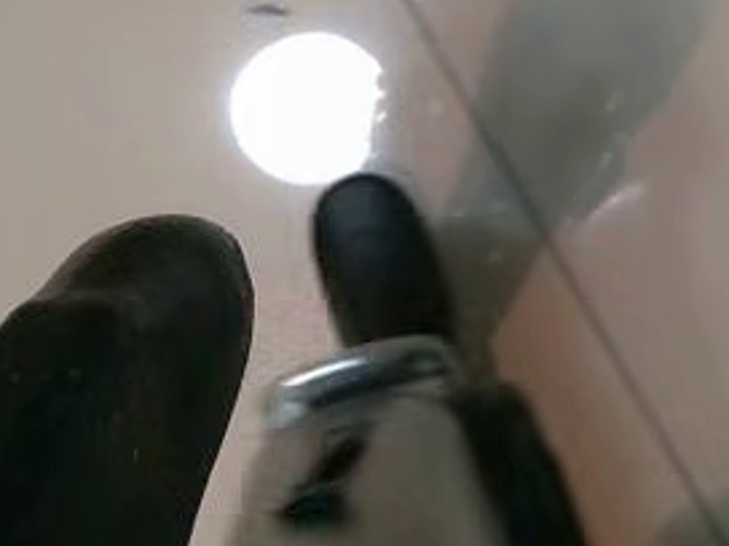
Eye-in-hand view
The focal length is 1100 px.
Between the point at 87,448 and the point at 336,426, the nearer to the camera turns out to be the point at 87,448.
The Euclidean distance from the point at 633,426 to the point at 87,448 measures 61 cm.
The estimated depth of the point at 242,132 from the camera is 64 cm.
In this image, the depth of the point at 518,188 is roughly 64 cm.
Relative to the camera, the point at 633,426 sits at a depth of 65 cm.
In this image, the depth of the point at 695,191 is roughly 63 cm.
